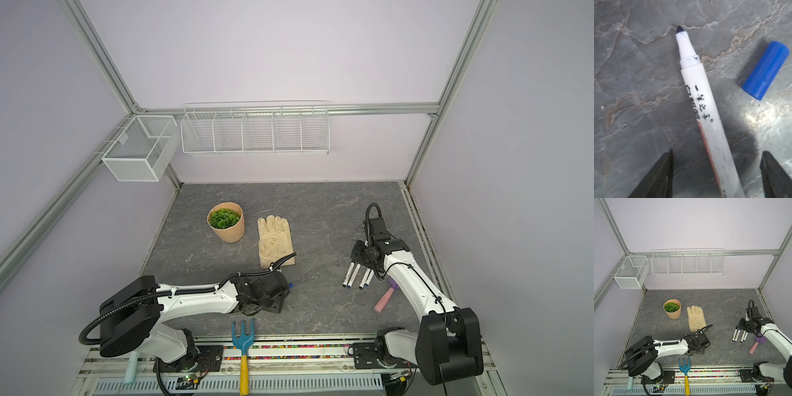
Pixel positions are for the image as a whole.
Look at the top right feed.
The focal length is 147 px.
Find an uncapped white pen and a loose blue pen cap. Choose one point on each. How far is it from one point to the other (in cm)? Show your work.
Uncapped white pen: pixel (700, 96), depth ≈ 8.3 cm
Loose blue pen cap: pixel (765, 70), depth ≈ 8.7 cm
Difference in the image plane ≈ 4.1 cm
Depth difference = 8.7 - 8.3 = 0.4 cm
Straight-line distance = √(difference in the image plane² + depth difference²) = √(4.1² + 0.4²) = 4.1 cm
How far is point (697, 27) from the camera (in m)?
0.09
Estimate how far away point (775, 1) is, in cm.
9.6
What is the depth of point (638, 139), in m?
0.10
